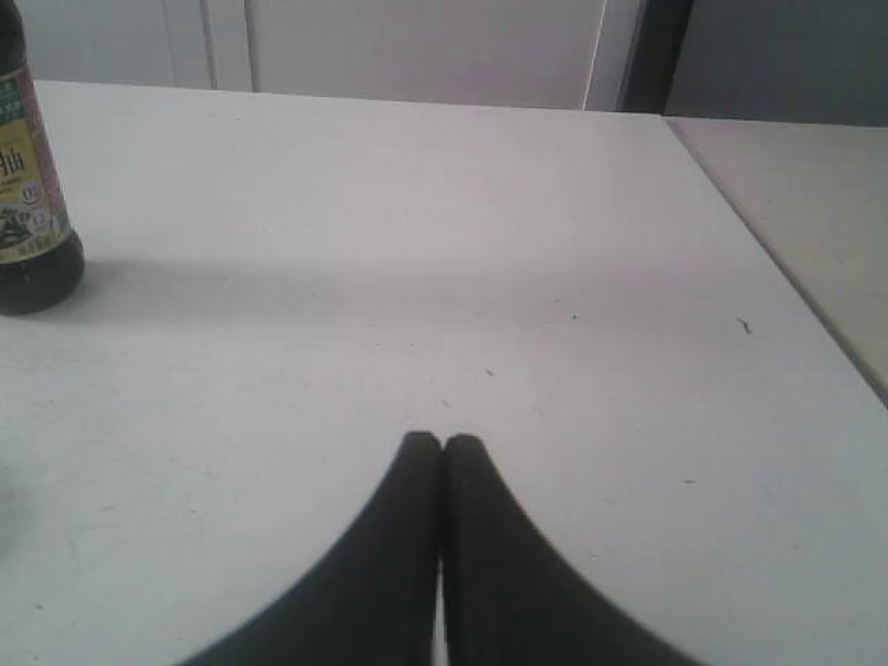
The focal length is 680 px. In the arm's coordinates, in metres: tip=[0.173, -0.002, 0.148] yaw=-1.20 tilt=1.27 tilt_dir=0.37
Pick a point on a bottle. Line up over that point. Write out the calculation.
Bottle: at (31, 208)
Where the gripper would land: below the picture
Error right in the picture ≈ -0.209 m
Error up in the picture ≈ 0.240 m
Picture right, in the arm's axes = (cos(yaw), sin(yaw)) = (cos(-1.20), sin(-1.20)) = (0.362, -0.932)
Picture up, in the arm's axes = (-sin(yaw), cos(yaw)) = (0.932, 0.362)
Move = error right × picture right + error up × picture up = -0.209 × (0.362, -0.932) + 0.240 × (0.932, 0.362) = (0.148, 0.282) m
New position = tip + move = (0.173, -0.002) + (0.148, 0.282) = (0.321, 0.280) m
Length of the move = √(0.148² + 0.282²) = 0.318 m
Lined up before the move (within 0.02 m)? 0.318 ≥ 0.02, so no
